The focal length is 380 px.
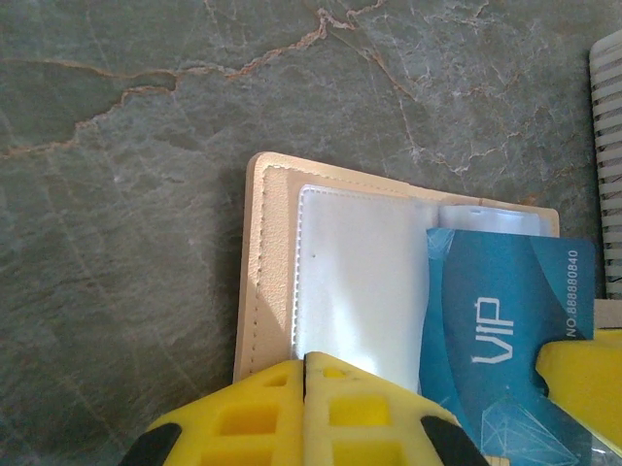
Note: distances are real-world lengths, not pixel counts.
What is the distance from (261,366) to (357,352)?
0.030 m

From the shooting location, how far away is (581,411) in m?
0.106

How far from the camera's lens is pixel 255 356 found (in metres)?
0.089

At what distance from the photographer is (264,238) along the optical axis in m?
0.092

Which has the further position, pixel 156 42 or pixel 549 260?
pixel 549 260

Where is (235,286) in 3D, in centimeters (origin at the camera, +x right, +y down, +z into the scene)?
(-1.7, 1.3, 9.3)

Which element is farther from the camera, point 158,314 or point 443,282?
point 443,282

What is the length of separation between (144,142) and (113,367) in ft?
0.157

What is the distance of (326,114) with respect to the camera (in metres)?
0.114

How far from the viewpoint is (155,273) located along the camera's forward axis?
83mm

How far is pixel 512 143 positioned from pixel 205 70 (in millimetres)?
146

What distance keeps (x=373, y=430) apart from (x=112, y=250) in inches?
2.38

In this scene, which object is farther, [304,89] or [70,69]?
[304,89]

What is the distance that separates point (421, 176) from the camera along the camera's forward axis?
136 millimetres

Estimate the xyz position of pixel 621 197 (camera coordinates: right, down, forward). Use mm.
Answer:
(180, -21, 216)

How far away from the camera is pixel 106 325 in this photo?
0.077 metres

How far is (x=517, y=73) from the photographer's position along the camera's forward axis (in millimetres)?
184
